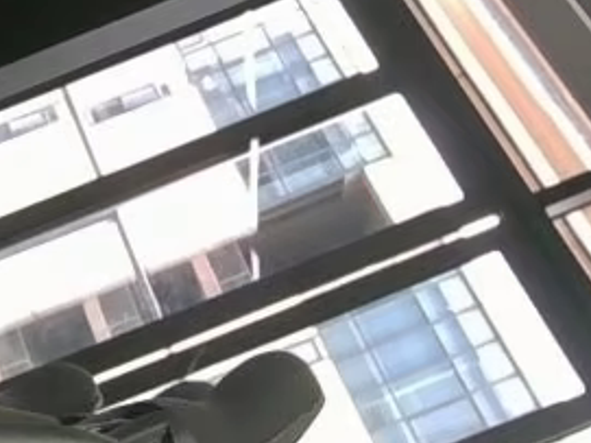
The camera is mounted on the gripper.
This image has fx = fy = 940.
Is the spot at pixel x=293, y=225 more than 1 m from where the picture was taken?
Answer:
Yep
Judging from the image, how far is the spot at pixel x=415, y=162 from the spot at pixel x=293, y=225? Report lengths in m.
Answer:
0.42
what's the real distance the spot at pixel x=541, y=204 to the spot at pixel x=282, y=297
Report lengths in m.
Answer:
0.78
What's the z-distance of the spot at pixel x=548, y=99 from the camera? Report lengths in m.
Answer:
3.04
How far from the camera would you say the spot at pixel x=541, y=204 is? Report lengths in m.
Answer:
2.93
Between the spot at pixel x=118, y=94 and the spot at pixel x=548, y=99, how far is it? Report lengths in m.
Answer:
1.36
The spot at pixel x=419, y=332 is less than 1 m from camera, true?
Answer:
Nope
Please tell me the depth of the spot at pixel x=282, y=297 as seen from the camera. Report lengths in m.
Answer:
2.96
